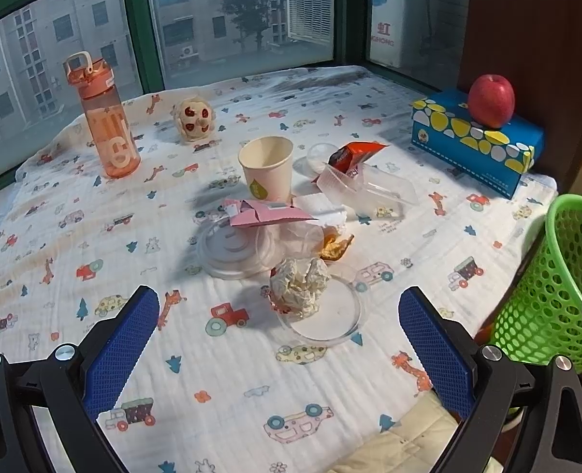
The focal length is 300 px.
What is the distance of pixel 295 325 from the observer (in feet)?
0.924

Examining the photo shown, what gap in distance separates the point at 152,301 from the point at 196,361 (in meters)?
0.180

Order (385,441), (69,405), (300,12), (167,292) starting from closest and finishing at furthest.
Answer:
(69,405) < (385,441) < (167,292) < (300,12)

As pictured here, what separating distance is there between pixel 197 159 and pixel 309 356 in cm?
38.2

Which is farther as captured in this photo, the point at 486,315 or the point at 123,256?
the point at 123,256

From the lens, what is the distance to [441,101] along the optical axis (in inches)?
17.68

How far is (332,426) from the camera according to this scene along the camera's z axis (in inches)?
8.24

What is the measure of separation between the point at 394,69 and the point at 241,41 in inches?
18.65

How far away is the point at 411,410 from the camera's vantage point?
0.212 meters

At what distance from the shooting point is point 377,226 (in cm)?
36.9

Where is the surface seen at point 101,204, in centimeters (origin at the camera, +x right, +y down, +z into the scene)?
(-31.2, -4.5, 41.9)

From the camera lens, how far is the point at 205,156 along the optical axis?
1.636 ft

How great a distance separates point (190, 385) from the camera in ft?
0.783

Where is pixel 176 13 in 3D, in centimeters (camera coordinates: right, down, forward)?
(-27.2, -52.5, 52.6)

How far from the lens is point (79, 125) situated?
54.2cm

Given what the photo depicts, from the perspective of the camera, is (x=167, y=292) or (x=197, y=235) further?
(x=197, y=235)

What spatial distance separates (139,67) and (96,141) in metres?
0.285

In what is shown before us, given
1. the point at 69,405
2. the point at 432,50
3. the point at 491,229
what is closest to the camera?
the point at 69,405

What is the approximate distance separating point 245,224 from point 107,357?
0.642ft

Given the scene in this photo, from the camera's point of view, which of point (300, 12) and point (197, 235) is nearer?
point (197, 235)

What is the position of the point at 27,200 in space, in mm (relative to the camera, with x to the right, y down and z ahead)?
(-549, -57, 437)

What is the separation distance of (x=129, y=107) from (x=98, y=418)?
0.643 m

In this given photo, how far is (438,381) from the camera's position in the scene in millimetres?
79
